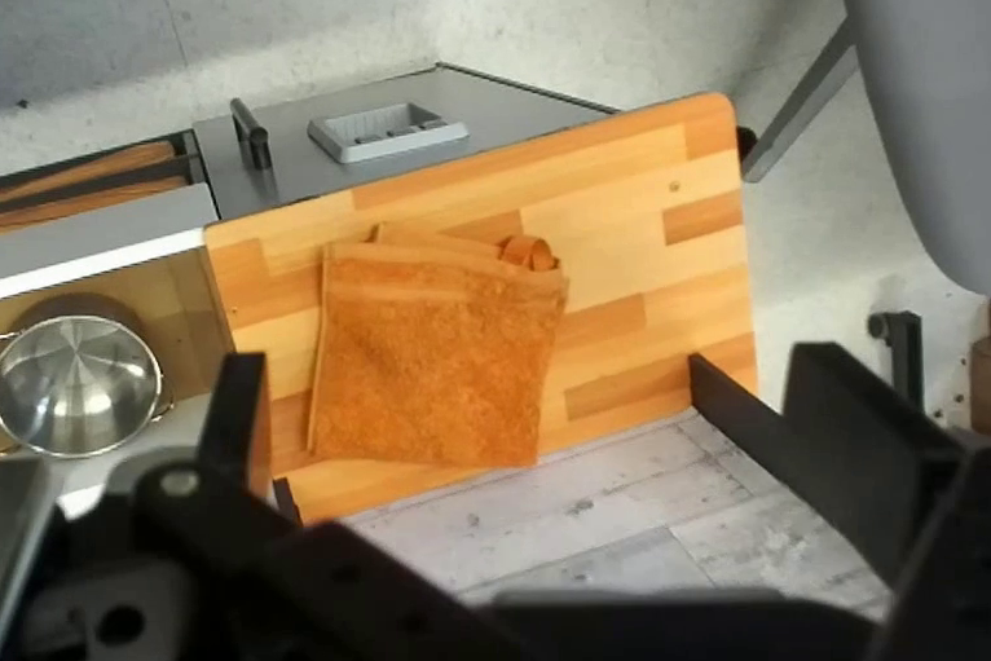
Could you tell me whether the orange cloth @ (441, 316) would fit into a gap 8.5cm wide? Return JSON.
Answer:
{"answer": false}
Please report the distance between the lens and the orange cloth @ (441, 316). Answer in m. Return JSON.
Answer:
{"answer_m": 0.684}
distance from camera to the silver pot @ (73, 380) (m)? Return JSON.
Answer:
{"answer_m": 0.729}
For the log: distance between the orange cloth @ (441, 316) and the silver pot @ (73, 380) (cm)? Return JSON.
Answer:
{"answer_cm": 28.8}
